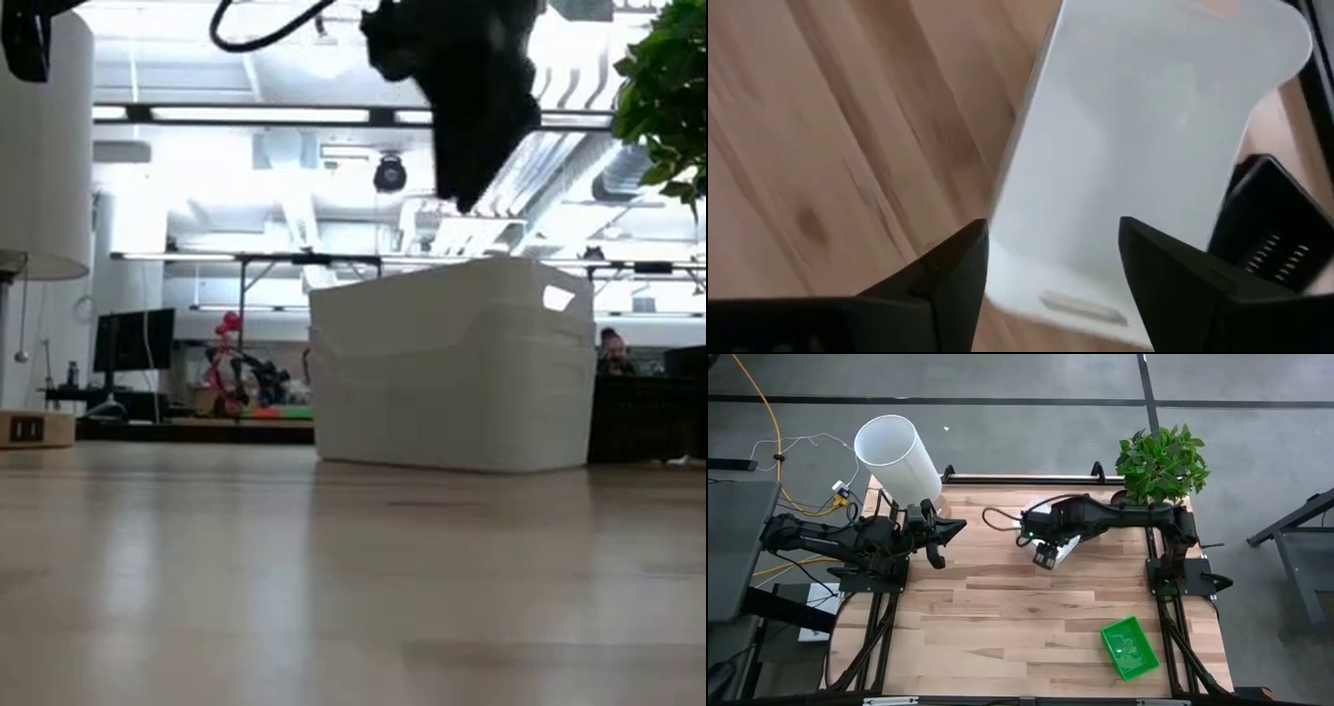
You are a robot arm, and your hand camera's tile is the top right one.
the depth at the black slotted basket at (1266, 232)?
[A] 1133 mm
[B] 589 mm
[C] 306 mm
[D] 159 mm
[C]
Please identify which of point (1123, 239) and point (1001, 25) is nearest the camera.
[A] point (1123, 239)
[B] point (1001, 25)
[A]
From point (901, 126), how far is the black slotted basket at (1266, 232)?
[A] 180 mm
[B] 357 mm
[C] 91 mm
[B]
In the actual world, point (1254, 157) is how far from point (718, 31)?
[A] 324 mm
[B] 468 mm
[B]
